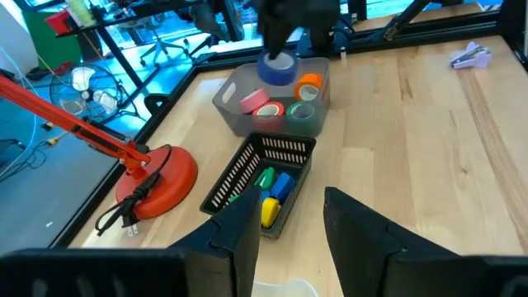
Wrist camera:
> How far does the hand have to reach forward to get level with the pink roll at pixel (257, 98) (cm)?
42.5
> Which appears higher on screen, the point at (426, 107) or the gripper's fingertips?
the point at (426, 107)
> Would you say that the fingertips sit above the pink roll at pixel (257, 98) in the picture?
no
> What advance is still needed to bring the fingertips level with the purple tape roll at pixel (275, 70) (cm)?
32.1
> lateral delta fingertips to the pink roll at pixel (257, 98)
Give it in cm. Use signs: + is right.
-2.8
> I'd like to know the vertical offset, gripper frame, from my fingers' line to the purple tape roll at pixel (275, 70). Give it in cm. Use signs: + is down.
-3.2
